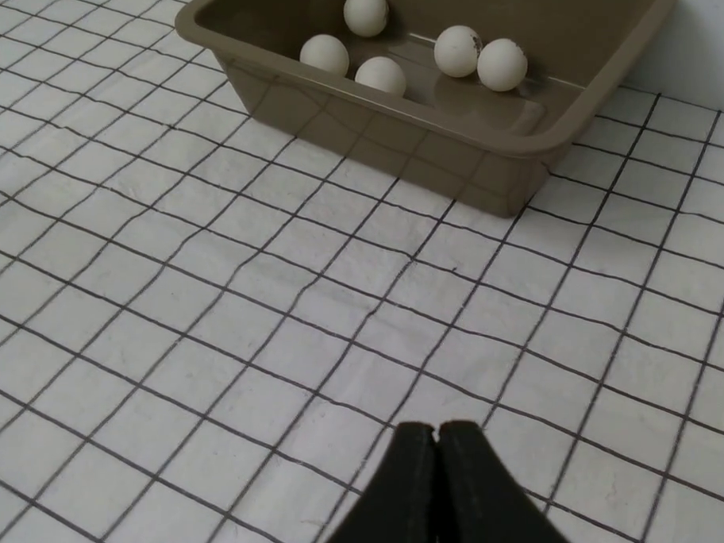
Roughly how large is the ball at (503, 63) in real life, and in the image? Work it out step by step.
Actual size ~ 4.0 cm
Opposite edges: (483, 84), (519, 47)
Size in pixels = sqrt((519 - 483)**2 + (84 - 47)**2) = 52 px
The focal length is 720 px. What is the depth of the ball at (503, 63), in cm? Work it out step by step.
Distance from the camera = focal length * actual size / size in pixels = 720 * 4.0 / 52 = 55.4 cm
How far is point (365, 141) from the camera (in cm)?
52.0
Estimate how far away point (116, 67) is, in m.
0.661
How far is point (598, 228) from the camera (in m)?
0.502
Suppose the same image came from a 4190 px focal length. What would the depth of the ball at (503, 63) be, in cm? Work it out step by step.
Distance from the camera = focal length * actual size / size in pixels = 4190 * 4.0 / 52 = 322.3 cm
